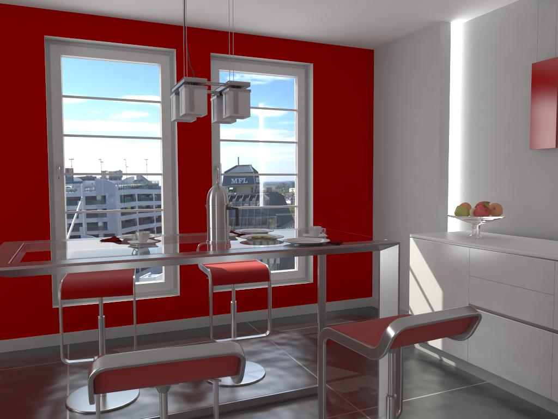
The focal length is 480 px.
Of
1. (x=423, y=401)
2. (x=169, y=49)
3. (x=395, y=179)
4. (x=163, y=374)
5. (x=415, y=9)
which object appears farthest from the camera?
(x=395, y=179)

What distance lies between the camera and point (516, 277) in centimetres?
281

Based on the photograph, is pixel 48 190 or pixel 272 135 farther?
pixel 272 135

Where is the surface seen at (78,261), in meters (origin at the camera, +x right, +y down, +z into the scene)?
(-0.72, 0.19, 1.73)

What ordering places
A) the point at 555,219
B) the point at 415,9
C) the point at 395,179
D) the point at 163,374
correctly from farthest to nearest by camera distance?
the point at 395,179 > the point at 415,9 > the point at 555,219 > the point at 163,374

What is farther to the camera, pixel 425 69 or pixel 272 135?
pixel 272 135

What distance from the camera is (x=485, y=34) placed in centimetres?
383

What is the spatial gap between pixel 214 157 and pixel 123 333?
1.69m

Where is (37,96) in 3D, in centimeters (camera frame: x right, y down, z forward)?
(-184, -86, 368)

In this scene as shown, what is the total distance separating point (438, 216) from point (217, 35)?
2461 millimetres

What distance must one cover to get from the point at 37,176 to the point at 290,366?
238cm

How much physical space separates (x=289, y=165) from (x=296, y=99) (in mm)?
641

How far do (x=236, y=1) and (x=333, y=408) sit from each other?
2836 millimetres

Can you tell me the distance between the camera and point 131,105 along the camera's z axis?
4.08 meters

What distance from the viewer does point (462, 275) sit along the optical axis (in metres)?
3.20

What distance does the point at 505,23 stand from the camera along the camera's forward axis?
12.0 ft

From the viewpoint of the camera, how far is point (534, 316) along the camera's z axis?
8.88 feet

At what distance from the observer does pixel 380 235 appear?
4.85 m

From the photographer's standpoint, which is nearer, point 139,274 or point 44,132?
point 44,132

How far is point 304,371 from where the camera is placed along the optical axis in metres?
3.27

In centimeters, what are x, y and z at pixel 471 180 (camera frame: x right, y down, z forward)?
(159, -24, 400)

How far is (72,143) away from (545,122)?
354 cm

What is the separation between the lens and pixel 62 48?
384 centimetres
